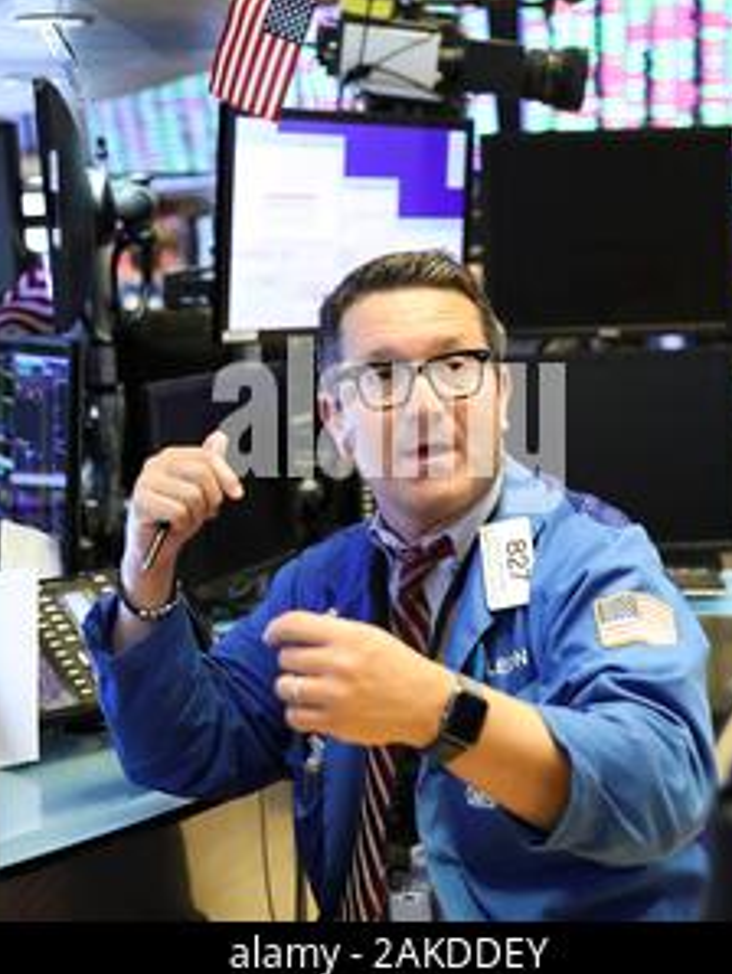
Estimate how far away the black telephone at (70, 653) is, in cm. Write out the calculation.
Edge pixels: (81, 573), (68, 731)
Physical size across the view ≈ 22.1 cm
Apparent size = √((81 − 68)² + (731 − 573)²) = 159 px
Focal length ≈ 1610 px
Depth = focal length × physical size ÷ apparent size = 1610 × 22.1 ÷ 159 = 223.8 cm
